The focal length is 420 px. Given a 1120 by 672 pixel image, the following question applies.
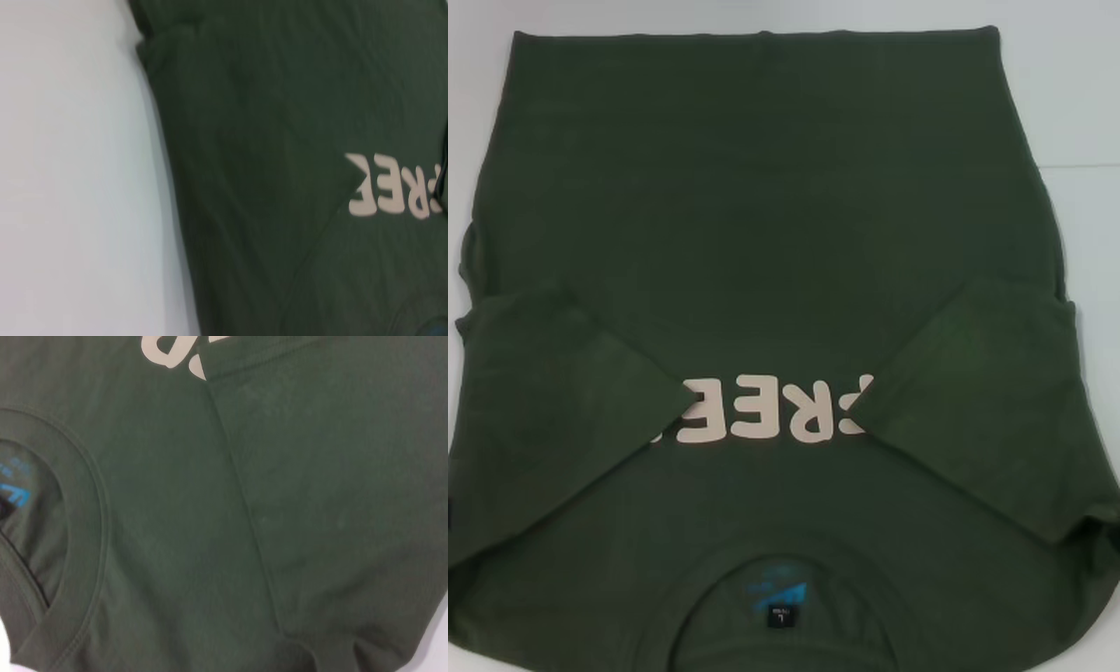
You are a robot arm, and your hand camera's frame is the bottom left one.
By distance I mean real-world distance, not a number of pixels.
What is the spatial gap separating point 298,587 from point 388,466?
0.082m

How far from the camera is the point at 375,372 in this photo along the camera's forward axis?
24.3 centimetres

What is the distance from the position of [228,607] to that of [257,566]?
2.7 centimetres

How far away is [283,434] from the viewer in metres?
0.245

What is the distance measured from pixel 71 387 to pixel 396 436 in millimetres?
202

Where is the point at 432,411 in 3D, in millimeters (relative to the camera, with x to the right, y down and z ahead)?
(112, -51, 234)

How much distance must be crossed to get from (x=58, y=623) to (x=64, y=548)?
43 mm

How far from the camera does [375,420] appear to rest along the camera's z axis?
0.238m

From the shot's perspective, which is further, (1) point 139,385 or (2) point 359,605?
(1) point 139,385

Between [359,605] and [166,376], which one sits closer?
[359,605]

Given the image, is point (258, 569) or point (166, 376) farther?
point (166, 376)

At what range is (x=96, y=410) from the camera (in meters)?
0.270

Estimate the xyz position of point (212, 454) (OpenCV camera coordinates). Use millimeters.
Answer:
(-9, -31, 250)

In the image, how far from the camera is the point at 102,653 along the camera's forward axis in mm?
237

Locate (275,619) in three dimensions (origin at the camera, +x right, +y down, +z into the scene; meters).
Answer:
(0.025, 0.060, 0.224)

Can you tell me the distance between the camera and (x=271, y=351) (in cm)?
25.6

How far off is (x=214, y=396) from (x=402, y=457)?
0.113 metres

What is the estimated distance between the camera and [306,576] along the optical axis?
8.90 inches

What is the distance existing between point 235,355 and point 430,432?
121mm

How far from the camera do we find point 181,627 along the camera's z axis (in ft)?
0.761

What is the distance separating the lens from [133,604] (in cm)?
23.9
